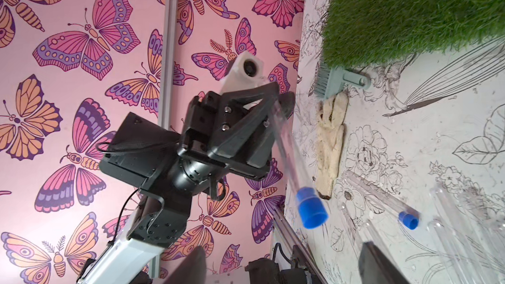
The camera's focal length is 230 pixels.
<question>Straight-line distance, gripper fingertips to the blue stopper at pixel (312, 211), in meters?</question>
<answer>0.037 m</answer>
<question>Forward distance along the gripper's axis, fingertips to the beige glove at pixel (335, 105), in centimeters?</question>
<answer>37.6 cm</answer>
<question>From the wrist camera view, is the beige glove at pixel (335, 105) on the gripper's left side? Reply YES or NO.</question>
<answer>NO</answer>
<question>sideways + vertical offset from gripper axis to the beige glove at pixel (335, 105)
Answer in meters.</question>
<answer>right 0.102 m, then down 0.080 m</answer>
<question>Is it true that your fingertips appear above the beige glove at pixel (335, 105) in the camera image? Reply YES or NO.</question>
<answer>NO</answer>
